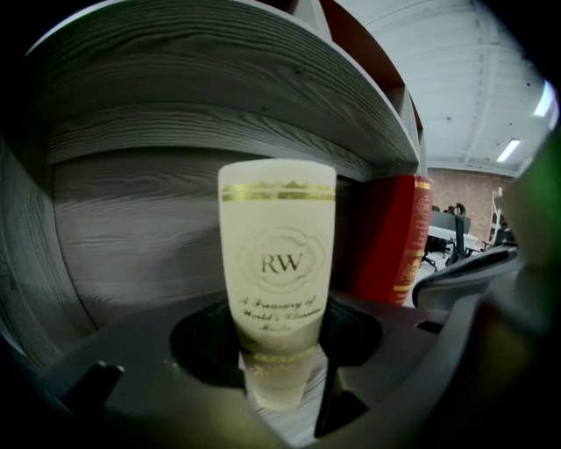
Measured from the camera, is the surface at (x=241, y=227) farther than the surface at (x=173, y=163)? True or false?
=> false
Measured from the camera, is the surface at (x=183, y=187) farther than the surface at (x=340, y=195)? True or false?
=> false
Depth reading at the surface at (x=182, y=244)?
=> approx. 140 mm
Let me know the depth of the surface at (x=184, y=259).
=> approx. 144 mm
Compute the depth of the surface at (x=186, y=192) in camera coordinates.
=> approx. 132 mm
